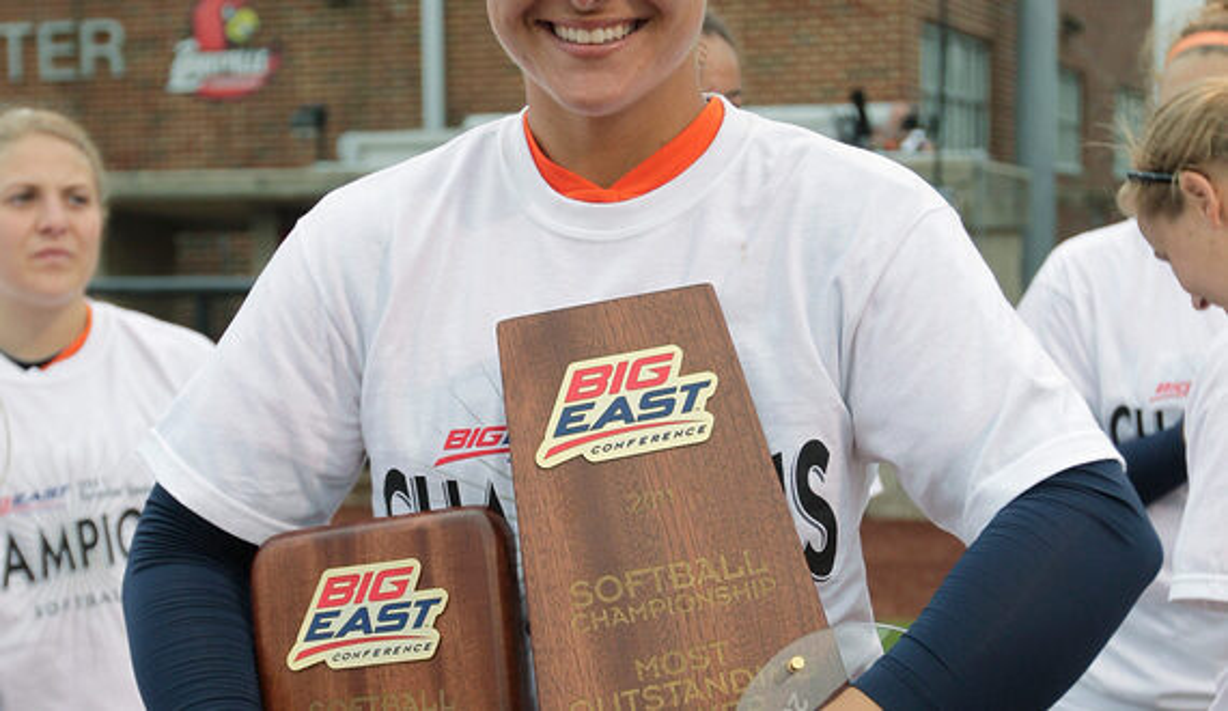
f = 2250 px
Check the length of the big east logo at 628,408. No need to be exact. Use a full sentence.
At full length, the big east logo at 628,408 measures close to 0.1 metres.
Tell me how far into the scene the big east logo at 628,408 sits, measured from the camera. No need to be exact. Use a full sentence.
The big east logo at 628,408 lies at roughly 1.4 metres from the camera.
